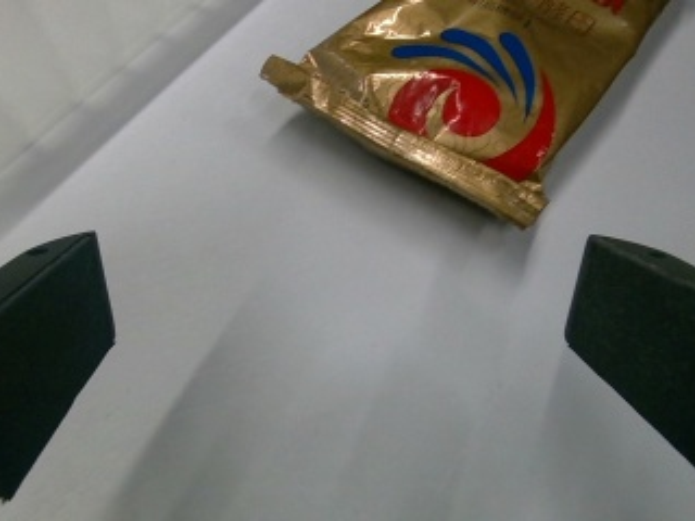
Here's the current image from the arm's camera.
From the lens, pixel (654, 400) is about 78 millimeters away.
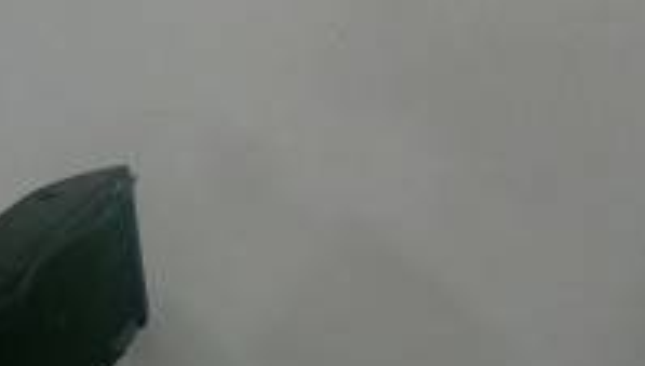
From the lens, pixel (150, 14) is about 149 millimeters away.
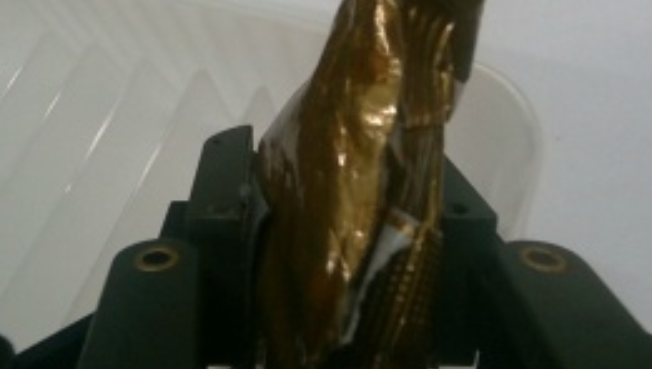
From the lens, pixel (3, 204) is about 204 millimeters away.
